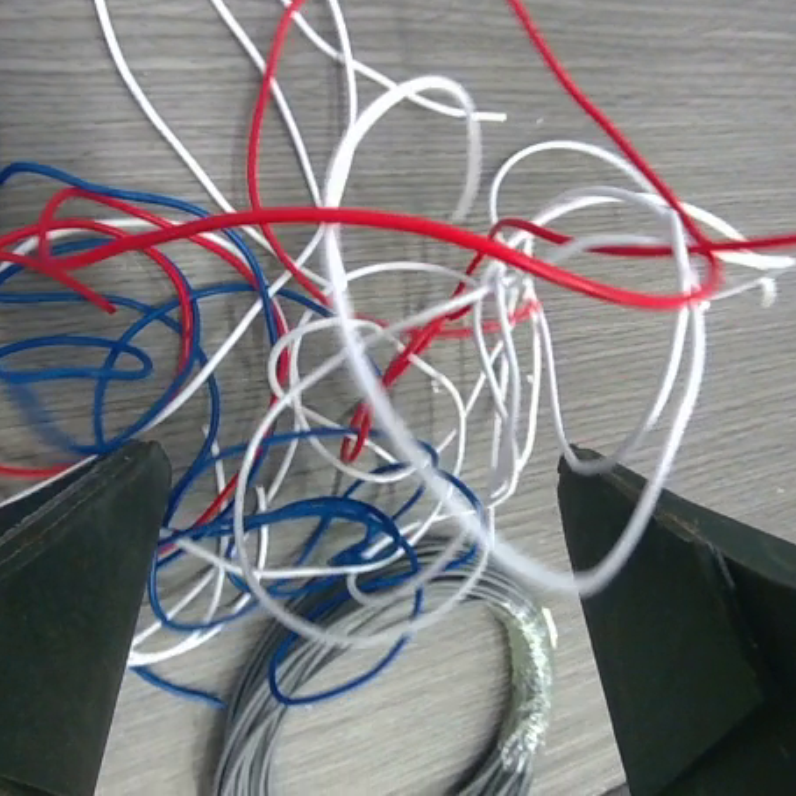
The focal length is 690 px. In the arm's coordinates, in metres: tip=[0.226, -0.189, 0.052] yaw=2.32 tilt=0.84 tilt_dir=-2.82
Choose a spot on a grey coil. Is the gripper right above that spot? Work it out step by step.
Grey coil: pixel (393, 691)
Going straight down, the gripper lands at: (307, 432)
Gap right in the image ≈ 0.031 m
Gap up in the image ≈ -0.088 m
Image right, in the arm's axes = (cos(yaw), sin(yaw)) = (cos(2.32), sin(2.32)) = (-0.681, 0.732)
Image up, in the arm's axes = (-sin(yaw), cos(yaw)) = (-0.732, -0.681)
Move = gap right × image right + gap up × image up = 0.031 × (-0.681, 0.732) + (-0.088) × (-0.732, -0.681) = (0.043, 0.083) m
New position = tip + move = (0.226, -0.189) + (0.043, 0.083) = (0.269, -0.106) m
Length of the move = √(0.043² + 0.083²) = 0.093 m
Lined up (within 0.02 m)? 0.093 ≥ 0.02, so no
